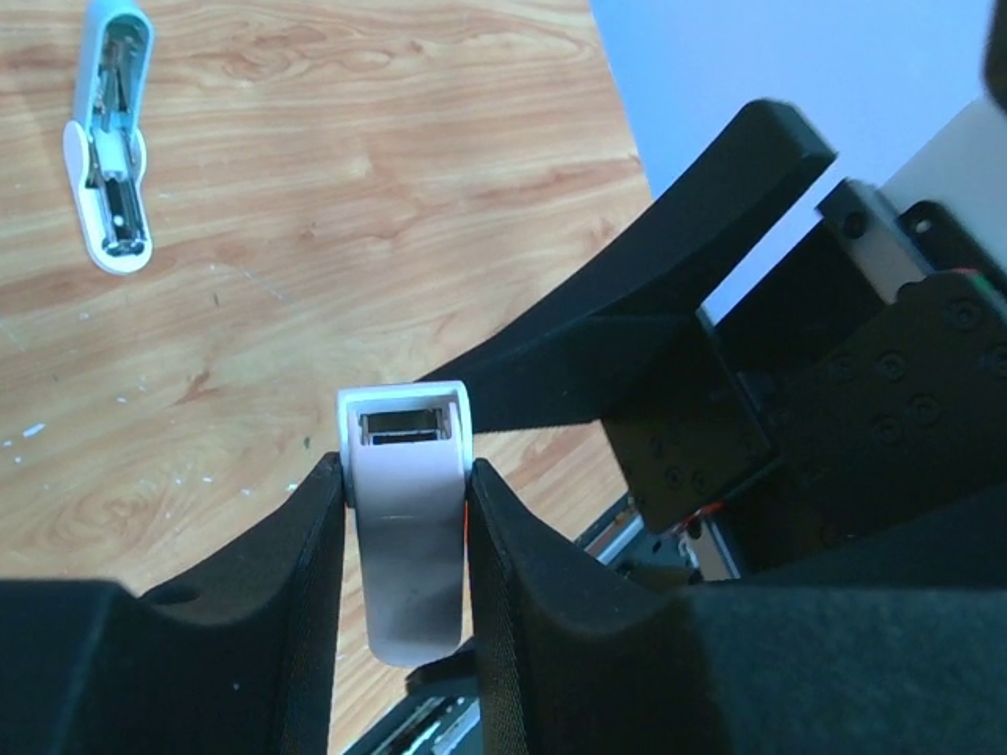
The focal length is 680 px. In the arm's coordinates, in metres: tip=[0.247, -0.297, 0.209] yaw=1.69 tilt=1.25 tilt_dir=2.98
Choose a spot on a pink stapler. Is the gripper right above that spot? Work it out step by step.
Pink stapler: at (411, 535)
Spot straight below the gripper: (117, 517)
Gap right in the picture ≈ -0.005 m (measured in the arm's xy plane; from this camera angle, the point appears right of the landing spot)
Gap up in the picture ≈ -0.015 m
Picture right, in the arm's axes = (cos(yaw), sin(yaw)) = (cos(1.69), sin(1.69)) = (-0.119, 0.993)
Picture up, in the arm's axes = (-sin(yaw), cos(yaw)) = (-0.993, -0.119)
Move = gap right · picture right + gap up · picture up = -0.005 · (-0.119, 0.993) + (-0.015) · (-0.993, -0.119) = (0.015, -0.003) m
Goal = tip + move = (0.247, -0.297) + (0.015, -0.003) = (0.262, -0.300) m
Length of the move = √(0.015² + (-0.003)²) = 0.015 m
Lined up (within 0.02 m)? 0.015 < 0.02, so yes
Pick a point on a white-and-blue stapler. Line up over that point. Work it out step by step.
White-and-blue stapler: at (109, 142)
Spot straight below the gripper: (117, 517)
Gap right in the picture ≈ -0.034 m
Gap up in the picture ≈ 0.158 m
Picture right, in the arm's axes = (cos(yaw), sin(yaw)) = (cos(1.69), sin(1.69)) = (-0.119, 0.993)
Picture up, in the arm's axes = (-sin(yaw), cos(yaw)) = (-0.993, -0.119)
Move = gap right · picture right + gap up · picture up = -0.034 · (-0.119, 0.993) + 0.158 · (-0.993, -0.119) = (-0.153, -0.053) m
Goal = tip + move = (0.247, -0.297) + (-0.153, -0.053) = (0.094, -0.350) m
Length of the move = √((-0.153)² + (-0.053)²) = 0.162 m
Lined up already (within 0.02 m)? 0.162 ≥ 0.02, so no
